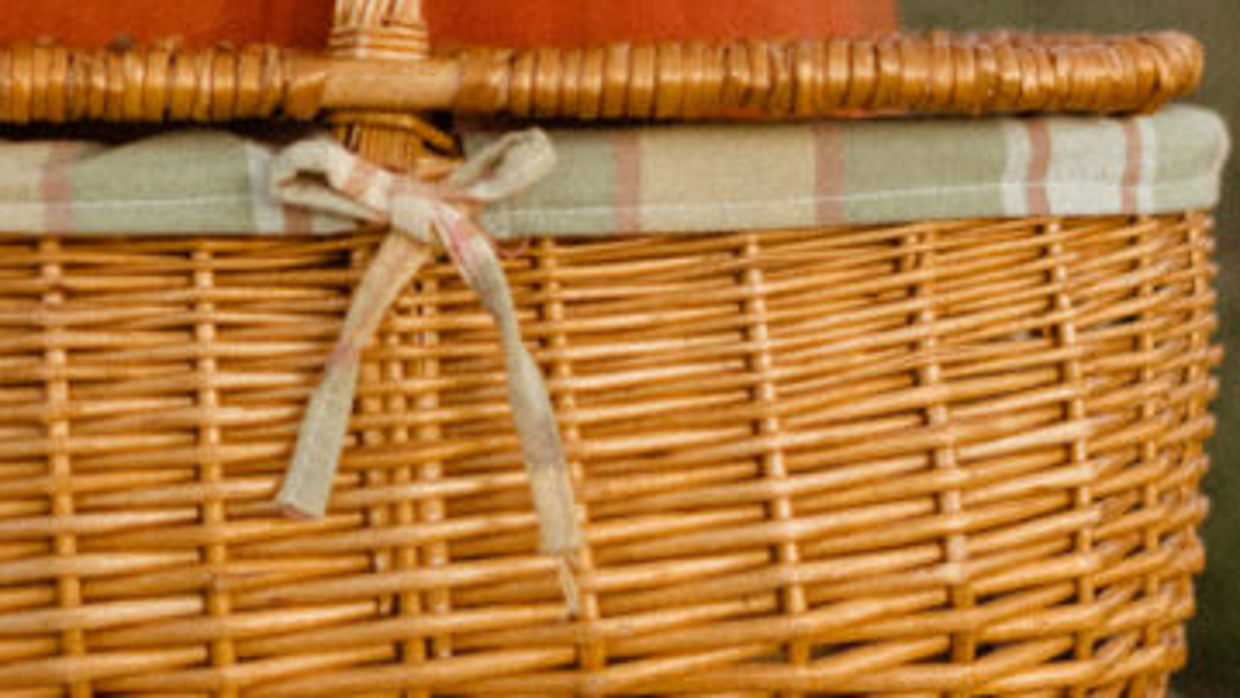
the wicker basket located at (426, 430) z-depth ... 84 centimetres
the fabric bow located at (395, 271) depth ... 82 centimetres
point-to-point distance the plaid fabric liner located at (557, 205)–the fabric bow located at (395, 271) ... 4 centimetres
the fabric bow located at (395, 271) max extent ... 12 centimetres
